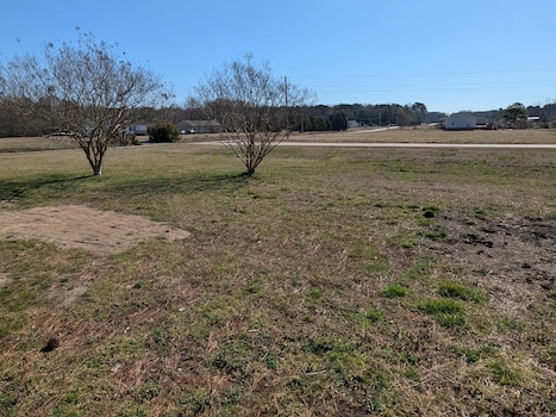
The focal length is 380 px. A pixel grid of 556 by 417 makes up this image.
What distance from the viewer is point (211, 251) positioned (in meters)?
5.00

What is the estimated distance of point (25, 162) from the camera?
19.0 meters

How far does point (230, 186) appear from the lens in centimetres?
1042

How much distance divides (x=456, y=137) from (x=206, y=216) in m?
32.7

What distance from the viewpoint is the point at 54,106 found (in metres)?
11.3

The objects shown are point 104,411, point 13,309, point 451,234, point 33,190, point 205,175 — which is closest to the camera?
point 104,411

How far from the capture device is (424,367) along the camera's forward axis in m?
2.59

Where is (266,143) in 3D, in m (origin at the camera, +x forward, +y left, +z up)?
(12.29, 0.41, 2.12)

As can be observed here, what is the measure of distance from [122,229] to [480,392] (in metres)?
5.39

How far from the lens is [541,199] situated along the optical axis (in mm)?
8049

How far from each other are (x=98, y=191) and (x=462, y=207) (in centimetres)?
858

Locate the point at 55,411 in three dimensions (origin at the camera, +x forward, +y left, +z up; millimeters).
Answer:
(2117, 1260, -1144)

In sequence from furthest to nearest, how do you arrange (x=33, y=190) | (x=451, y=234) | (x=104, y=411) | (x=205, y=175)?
(x=205, y=175), (x=33, y=190), (x=451, y=234), (x=104, y=411)

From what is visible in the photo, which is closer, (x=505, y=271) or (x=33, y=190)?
(x=505, y=271)

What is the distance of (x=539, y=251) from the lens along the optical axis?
16.0 feet

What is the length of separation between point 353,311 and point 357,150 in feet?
65.5

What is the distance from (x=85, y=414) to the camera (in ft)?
6.92

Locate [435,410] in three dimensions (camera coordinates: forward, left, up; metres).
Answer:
(2.21, -0.87, -1.12)

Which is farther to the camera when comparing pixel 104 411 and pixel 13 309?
pixel 13 309

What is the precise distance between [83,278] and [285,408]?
290 centimetres

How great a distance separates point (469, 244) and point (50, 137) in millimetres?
12994

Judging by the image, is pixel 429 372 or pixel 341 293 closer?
pixel 429 372

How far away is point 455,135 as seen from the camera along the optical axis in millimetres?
39398
